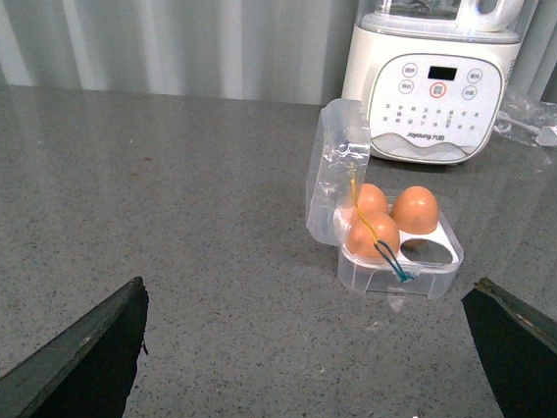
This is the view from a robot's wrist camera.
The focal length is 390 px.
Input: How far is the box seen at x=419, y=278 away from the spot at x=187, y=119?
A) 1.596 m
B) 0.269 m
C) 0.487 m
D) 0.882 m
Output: C
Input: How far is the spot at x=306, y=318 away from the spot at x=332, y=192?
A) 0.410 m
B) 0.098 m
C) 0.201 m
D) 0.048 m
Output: B
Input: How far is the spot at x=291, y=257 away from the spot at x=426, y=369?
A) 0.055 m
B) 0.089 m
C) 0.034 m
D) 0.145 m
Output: D
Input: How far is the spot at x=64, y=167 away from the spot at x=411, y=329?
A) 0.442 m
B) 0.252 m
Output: A
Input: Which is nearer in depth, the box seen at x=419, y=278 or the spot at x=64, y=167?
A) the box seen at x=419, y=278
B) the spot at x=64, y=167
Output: A
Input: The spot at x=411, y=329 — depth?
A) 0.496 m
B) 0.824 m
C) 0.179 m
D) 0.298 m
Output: D
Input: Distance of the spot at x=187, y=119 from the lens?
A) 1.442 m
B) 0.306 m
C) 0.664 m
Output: C
